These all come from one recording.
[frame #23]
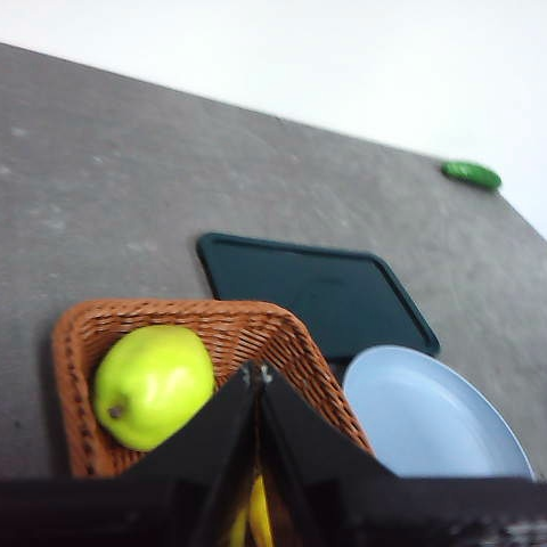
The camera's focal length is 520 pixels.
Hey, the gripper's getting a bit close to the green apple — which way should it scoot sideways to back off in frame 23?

right

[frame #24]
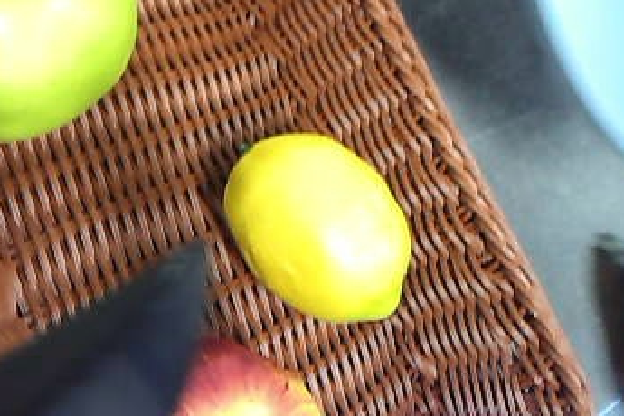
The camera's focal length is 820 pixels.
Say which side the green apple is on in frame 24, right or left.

left

